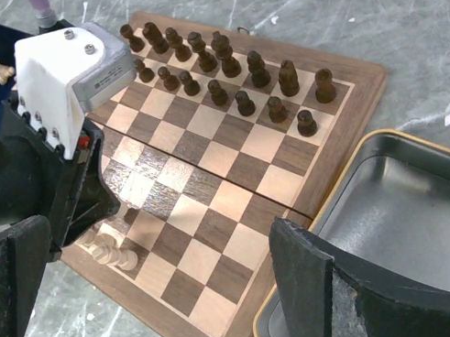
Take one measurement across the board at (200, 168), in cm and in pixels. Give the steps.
Real span ≈ 28.6 cm
Endpoints: (129, 311), (265, 39)
Span in pixels = sqrt((265 - 129)^2 + (311 - 39)^2) = 304 px
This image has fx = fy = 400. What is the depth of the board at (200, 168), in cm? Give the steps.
Depth = focal length * real span / span in pixels = 400 * 28.6 / 304 = 37.6 cm
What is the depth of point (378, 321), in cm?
7.1
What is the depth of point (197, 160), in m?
0.37
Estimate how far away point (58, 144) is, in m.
0.24
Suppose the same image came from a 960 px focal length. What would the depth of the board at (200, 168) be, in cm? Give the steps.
Depth = focal length * real span / span in pixels = 960 * 28.6 / 304 = 90.3 cm
